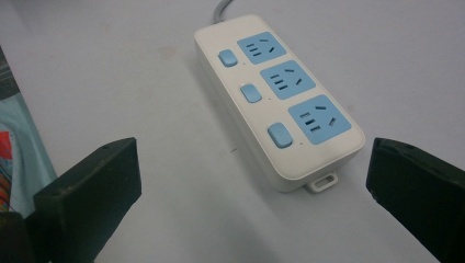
Please estimate the real-world length of the power strip at pixel (304,137), taking its longest visible dimension.
(1) 17 centimetres
(2) 80 centimetres
(3) 173 centimetres
(4) 37 centimetres
(1) 17 centimetres

What's the minimum gripper opening that fits around the power strip at pixel (304,137)?
(1) 3 centimetres
(2) 5 centimetres
(3) 7 centimetres
(4) 2 centimetres
(3) 7 centimetres

